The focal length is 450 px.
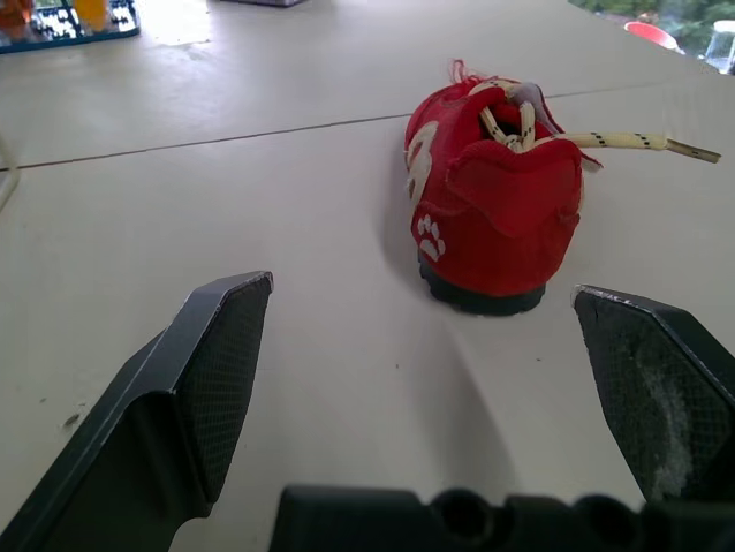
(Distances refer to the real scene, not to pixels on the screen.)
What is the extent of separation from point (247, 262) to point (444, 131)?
0.089 meters

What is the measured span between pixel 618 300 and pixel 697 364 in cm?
2.2

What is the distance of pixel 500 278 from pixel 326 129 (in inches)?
5.65

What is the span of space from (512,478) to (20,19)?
1.646ft

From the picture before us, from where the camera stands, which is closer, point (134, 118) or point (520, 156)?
point (520, 156)

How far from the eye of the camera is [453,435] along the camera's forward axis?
121mm

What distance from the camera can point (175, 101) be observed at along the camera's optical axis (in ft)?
0.964

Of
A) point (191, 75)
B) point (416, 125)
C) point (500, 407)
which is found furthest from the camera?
point (191, 75)

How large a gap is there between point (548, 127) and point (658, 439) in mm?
123

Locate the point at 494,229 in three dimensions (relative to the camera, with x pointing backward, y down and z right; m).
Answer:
(-0.143, -0.015, 0.040)

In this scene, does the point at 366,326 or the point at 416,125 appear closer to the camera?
the point at 366,326

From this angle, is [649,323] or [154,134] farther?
[154,134]

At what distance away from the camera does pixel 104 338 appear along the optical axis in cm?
14.7

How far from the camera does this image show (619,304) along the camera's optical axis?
0.084 meters

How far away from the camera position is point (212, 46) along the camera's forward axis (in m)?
0.375

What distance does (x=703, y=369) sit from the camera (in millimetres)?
63

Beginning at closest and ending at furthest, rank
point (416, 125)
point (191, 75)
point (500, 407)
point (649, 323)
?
1. point (649, 323)
2. point (500, 407)
3. point (416, 125)
4. point (191, 75)

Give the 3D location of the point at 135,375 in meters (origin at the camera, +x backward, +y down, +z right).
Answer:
(-0.061, 0.013, -0.032)

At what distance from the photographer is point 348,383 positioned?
0.133 meters

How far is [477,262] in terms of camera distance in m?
0.149

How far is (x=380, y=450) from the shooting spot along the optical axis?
0.118m

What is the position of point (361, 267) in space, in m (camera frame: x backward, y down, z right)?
(-0.171, -0.003, -0.003)

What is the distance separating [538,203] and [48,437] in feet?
0.511
